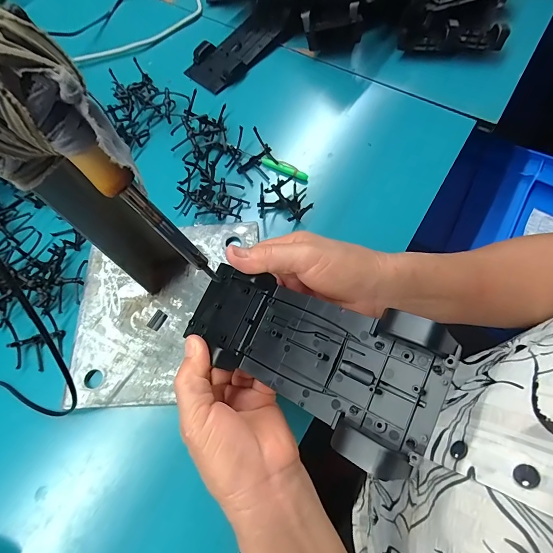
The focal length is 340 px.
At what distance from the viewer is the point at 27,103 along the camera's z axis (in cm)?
15.7

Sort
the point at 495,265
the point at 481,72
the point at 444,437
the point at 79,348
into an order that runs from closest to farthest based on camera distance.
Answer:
the point at 444,437
the point at 495,265
the point at 79,348
the point at 481,72

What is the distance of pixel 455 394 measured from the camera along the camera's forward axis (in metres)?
0.268

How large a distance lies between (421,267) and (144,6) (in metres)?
0.644

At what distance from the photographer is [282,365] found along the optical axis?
0.227 metres

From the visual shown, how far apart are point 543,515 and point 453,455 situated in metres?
0.057

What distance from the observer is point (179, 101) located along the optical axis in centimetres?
47.6

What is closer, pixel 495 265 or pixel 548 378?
pixel 548 378

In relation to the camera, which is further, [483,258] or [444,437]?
[483,258]

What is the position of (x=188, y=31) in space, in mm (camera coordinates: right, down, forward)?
(-138, -384, 526)

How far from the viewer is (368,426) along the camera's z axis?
0.185 metres

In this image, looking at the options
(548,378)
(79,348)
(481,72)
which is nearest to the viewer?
(548,378)

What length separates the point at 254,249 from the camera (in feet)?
0.811

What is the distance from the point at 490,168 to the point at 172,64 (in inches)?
22.55

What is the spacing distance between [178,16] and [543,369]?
67.7 cm

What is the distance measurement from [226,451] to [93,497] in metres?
0.189

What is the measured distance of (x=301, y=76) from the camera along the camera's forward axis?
504mm

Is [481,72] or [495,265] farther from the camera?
[481,72]

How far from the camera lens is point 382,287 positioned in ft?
0.821

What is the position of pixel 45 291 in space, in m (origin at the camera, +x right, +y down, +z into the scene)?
(-0.252, 0.017, 0.365)

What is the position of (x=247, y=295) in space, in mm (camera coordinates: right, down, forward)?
(-23, 15, 263)

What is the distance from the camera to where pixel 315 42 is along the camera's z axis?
1.562ft

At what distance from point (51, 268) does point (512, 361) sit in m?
0.437
